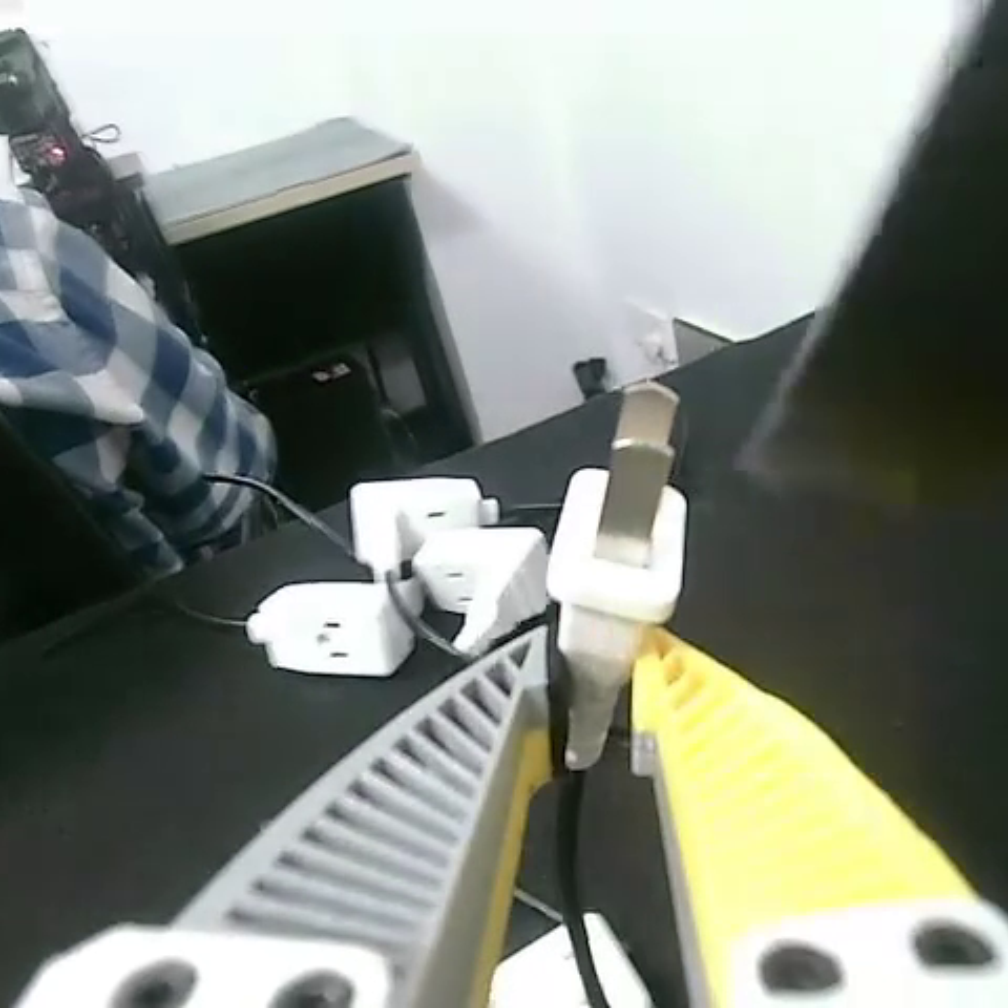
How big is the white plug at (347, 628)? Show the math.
Physical size ≈ 6.4 cm
Edge pixels: (246, 628), (410, 628)
Size in the image = 410 - 246 = 164 px
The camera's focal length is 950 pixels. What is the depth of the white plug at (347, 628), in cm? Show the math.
Depth = focal length * physical size / size in the image = 950 * 6.4 / 164 = 37.1 cm
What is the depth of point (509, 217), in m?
1.521
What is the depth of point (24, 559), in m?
0.502
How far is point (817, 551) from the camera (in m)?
0.365
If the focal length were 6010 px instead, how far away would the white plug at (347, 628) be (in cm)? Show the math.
Depth = focal length * physical size / size in the image = 6010 * 6.4 / 164 = 234.5 cm
